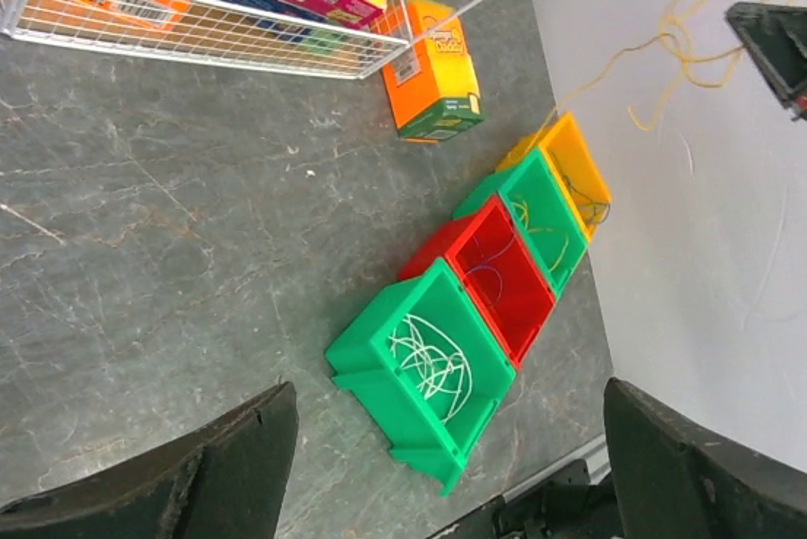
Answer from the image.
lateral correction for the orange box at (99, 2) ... Left.
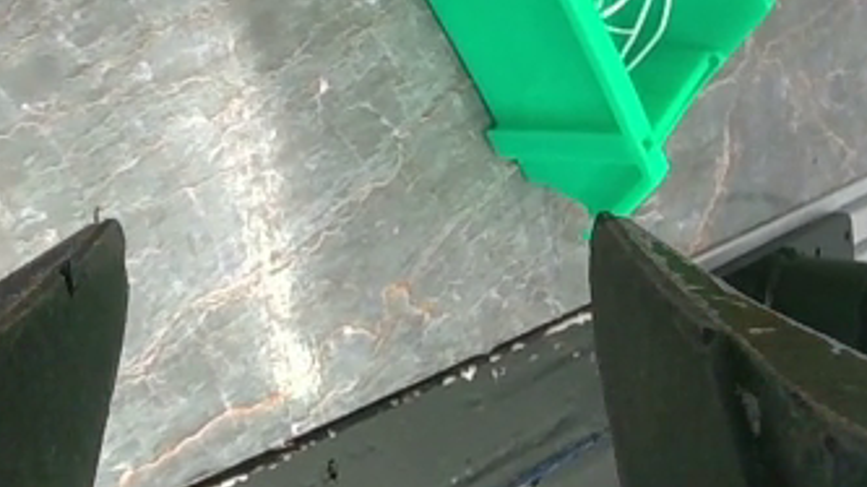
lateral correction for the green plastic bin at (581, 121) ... Right.
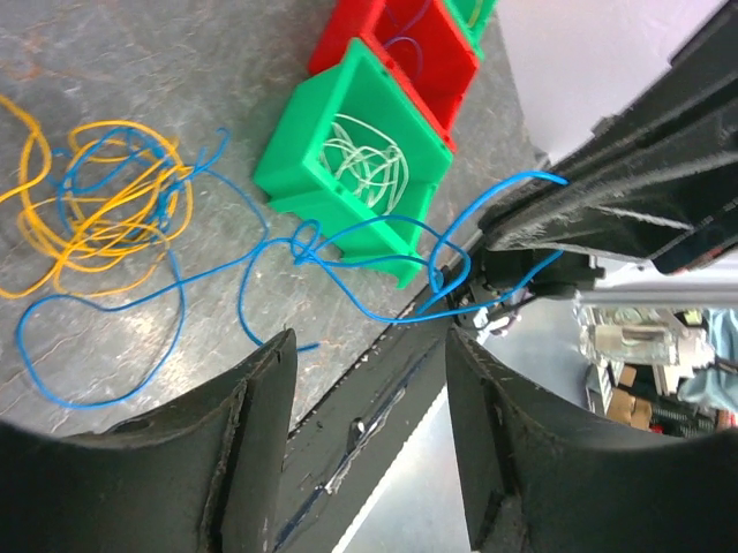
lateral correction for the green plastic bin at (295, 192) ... Left.
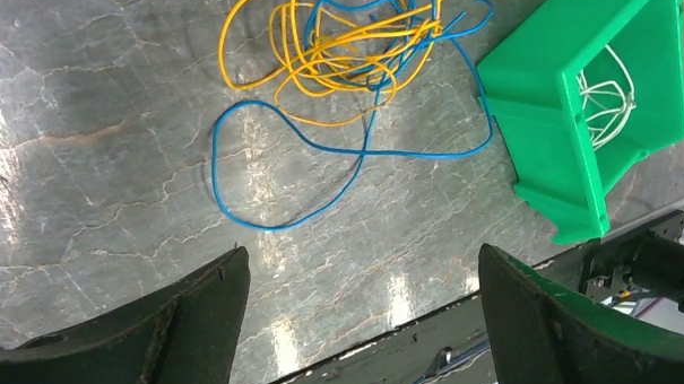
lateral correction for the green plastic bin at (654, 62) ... Right.
